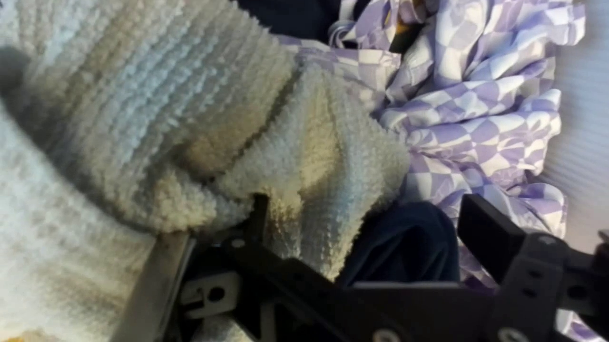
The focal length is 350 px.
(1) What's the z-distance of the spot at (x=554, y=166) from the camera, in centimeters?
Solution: approximately 24.5 cm
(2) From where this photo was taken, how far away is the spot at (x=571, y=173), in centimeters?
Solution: approximately 23.5 cm
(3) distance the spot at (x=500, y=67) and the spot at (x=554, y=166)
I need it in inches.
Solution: approximately 3.5 in
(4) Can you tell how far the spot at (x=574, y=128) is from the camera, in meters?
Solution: approximately 0.225 m
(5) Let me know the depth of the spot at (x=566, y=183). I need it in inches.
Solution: approximately 9.5 in
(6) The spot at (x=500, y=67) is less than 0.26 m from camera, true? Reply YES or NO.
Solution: YES
